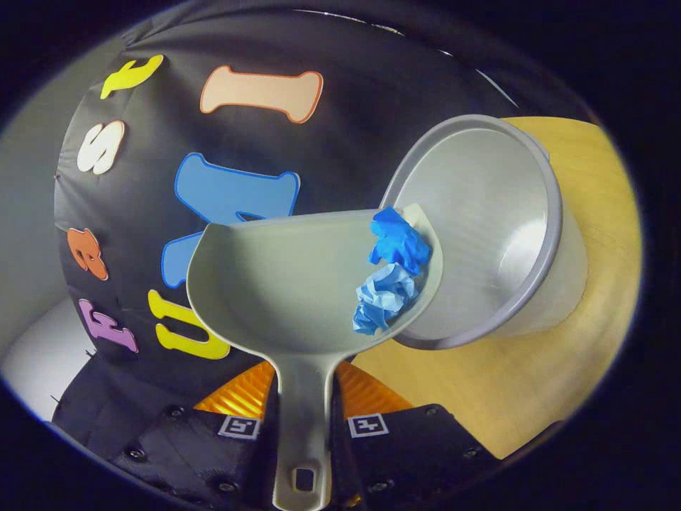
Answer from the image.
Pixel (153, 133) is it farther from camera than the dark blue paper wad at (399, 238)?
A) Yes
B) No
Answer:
A)
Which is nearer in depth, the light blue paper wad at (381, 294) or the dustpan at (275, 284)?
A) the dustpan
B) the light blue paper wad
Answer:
B)
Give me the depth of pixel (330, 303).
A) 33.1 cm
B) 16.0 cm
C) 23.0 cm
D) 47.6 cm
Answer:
B)
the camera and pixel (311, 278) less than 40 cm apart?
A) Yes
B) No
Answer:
A)
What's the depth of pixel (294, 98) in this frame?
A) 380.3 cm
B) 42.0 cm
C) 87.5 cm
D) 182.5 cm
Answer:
B)
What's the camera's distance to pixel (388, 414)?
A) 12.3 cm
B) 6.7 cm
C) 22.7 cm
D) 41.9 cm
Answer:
B)
